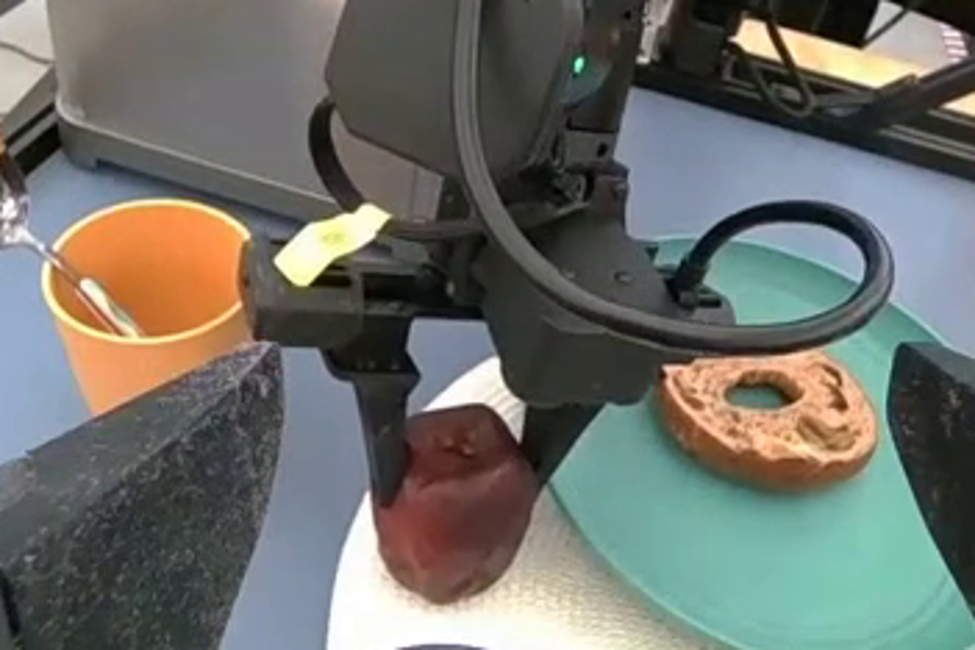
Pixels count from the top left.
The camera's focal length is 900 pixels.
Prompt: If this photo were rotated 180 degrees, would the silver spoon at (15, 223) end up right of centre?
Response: Yes

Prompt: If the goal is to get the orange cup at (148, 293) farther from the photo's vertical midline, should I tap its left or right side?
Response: Right

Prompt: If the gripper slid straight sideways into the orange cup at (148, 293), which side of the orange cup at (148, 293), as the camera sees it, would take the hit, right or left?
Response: Right

